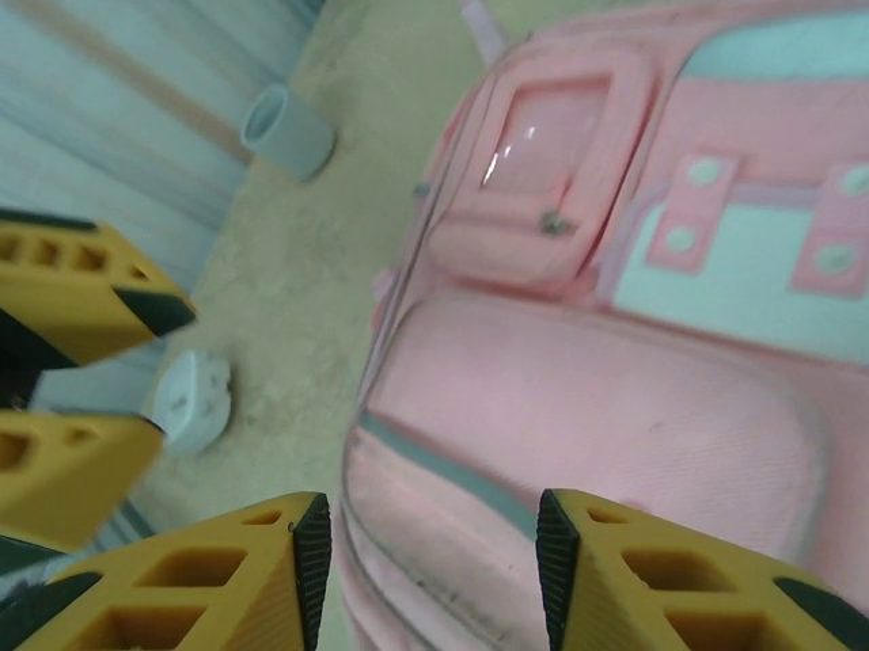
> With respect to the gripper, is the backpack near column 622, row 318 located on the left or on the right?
Compared with the jaws, the backpack near column 622, row 318 is off to the right.
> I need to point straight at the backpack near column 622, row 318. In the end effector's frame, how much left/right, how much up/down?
In the gripper's own frame, pointing the fingers straight at the backpack near column 622, row 318 calls for a shift of 0.083 metres to the right and 0.030 metres down.
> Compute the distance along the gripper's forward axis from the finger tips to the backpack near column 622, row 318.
The remaining forward travel before the fingers are even with the backpack near column 622, row 318 is 0.148 metres.
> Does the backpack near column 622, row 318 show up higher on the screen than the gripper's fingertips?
Yes.
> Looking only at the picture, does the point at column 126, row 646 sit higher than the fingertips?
No.
